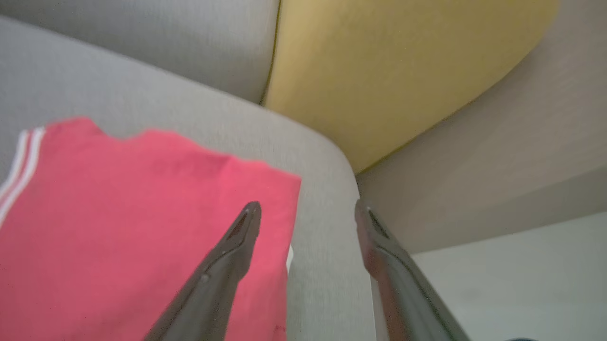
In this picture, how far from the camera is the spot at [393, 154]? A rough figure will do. 21 inches
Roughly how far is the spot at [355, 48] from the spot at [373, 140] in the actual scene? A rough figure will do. 8 inches
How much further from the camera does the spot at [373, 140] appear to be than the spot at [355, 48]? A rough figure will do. 6 inches
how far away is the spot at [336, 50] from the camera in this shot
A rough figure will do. 13 inches
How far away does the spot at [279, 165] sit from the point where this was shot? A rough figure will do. 12 inches
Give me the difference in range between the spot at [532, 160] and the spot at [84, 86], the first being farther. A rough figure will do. 4 inches
